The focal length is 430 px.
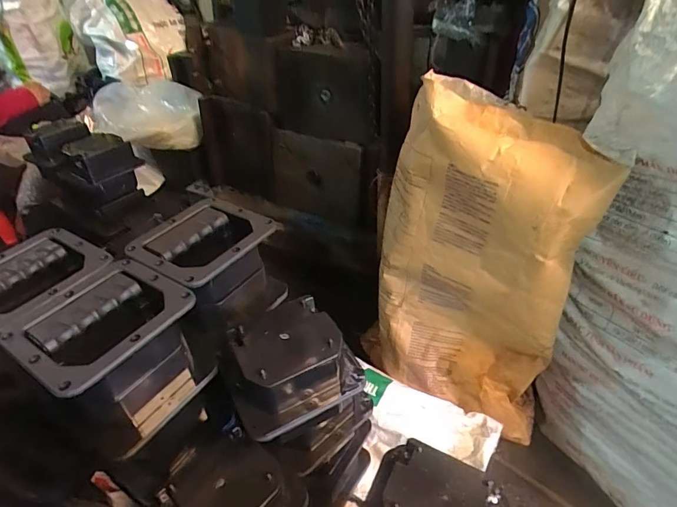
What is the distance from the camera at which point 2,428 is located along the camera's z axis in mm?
661

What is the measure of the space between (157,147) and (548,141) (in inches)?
55.25

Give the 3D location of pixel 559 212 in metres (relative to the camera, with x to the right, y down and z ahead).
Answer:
(0.309, -0.058, 0.601)

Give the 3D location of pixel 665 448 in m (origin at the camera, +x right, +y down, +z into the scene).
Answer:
(0.502, 0.300, 0.660)

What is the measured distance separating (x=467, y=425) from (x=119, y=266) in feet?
2.153

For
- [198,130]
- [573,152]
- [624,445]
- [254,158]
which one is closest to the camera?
[573,152]

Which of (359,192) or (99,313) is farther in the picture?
(359,192)

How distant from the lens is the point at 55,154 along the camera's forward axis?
102.7cm

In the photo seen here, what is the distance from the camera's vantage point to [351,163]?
1.305 meters

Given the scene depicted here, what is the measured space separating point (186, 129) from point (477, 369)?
1361mm

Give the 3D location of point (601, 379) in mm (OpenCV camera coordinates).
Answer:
(447, 214, 729)

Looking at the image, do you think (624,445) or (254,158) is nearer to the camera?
(624,445)

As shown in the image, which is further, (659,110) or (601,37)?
(601,37)

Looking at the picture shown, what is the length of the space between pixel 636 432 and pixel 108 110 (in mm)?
1986

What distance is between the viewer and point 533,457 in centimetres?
89.9

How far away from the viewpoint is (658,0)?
1.702 feet

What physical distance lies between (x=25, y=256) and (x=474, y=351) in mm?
752

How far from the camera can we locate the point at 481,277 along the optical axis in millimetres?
734

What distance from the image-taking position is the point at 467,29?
108.5 cm

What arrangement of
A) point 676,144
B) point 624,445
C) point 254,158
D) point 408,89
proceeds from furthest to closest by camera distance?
point 254,158 > point 408,89 > point 624,445 > point 676,144

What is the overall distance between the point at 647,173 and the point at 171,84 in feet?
5.985

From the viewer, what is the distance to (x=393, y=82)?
111.9cm

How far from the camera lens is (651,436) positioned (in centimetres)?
67.4
